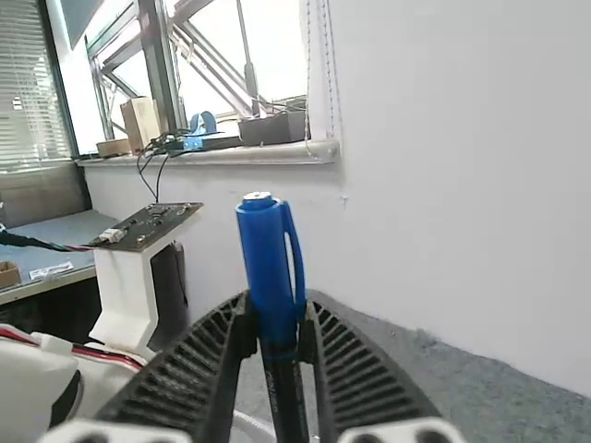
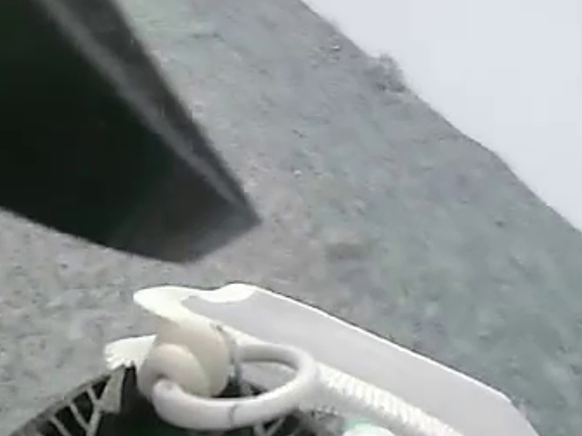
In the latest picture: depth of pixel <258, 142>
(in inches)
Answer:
14.9 in.
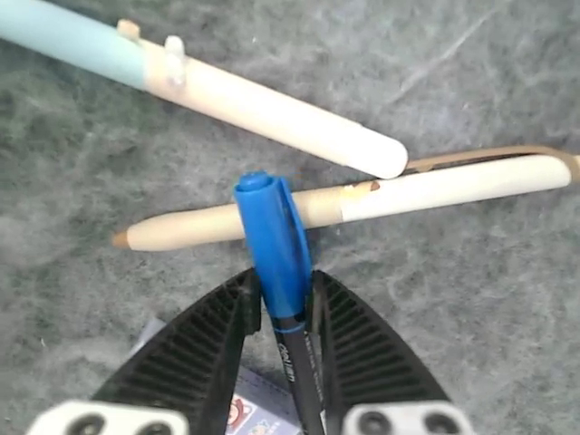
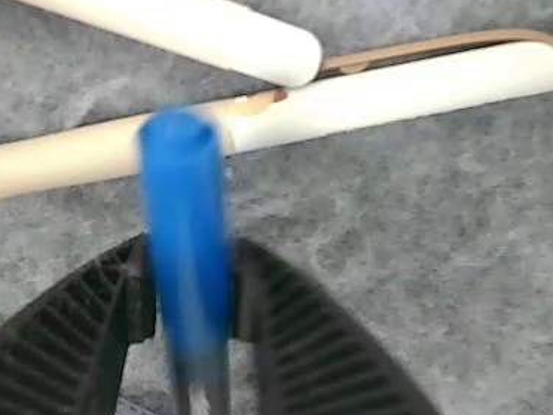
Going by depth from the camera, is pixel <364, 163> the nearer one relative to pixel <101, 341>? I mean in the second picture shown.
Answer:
No.
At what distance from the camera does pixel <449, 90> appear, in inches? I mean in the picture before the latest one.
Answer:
4.6 in.
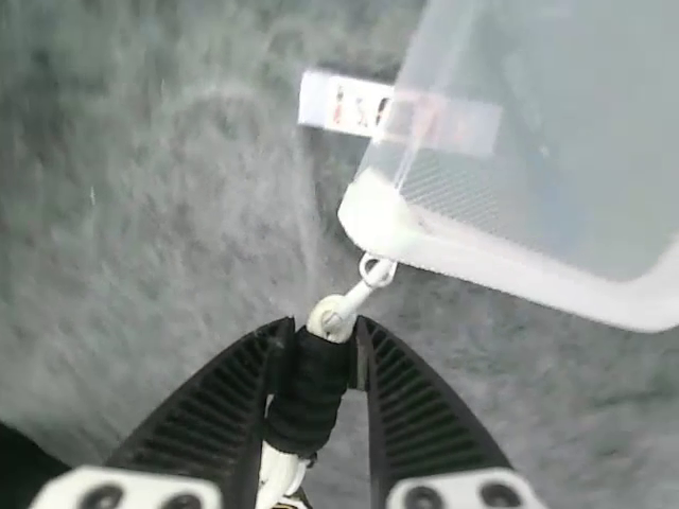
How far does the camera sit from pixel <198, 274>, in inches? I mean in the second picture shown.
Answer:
12.4 in.
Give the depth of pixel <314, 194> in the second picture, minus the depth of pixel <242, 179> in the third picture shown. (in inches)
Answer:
10.2 in.
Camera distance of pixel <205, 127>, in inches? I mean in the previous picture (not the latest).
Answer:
4.3 in.
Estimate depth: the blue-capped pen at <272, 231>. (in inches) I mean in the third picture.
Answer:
4.3 in.
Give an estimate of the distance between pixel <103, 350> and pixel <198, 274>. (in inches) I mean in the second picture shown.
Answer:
2.1 in.
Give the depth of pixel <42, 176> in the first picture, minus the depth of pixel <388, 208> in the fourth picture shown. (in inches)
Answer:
74.2 in.
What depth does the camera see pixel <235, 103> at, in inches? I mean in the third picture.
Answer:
4.3 in.
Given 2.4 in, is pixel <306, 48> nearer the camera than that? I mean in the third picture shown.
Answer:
No.
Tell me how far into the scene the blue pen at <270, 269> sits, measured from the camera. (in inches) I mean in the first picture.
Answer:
4.4 in.
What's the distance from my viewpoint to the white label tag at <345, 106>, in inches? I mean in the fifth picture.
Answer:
6.1 in.
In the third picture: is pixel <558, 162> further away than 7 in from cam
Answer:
No.
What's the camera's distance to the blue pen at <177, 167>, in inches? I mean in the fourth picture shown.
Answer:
4.2 in.
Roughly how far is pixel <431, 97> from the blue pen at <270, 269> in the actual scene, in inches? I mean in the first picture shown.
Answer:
17.9 in.
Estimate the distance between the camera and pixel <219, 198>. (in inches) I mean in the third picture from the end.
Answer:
4.9 in.
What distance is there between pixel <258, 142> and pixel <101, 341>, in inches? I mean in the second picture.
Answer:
5.4 in.
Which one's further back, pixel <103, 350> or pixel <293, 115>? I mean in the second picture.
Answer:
Pixel <293, 115>.
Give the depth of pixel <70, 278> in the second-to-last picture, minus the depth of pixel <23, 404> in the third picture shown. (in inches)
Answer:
-1.3 in.
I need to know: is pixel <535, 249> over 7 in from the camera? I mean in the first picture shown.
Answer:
Yes.
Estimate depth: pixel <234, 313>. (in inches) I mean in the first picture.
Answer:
4.4 in.
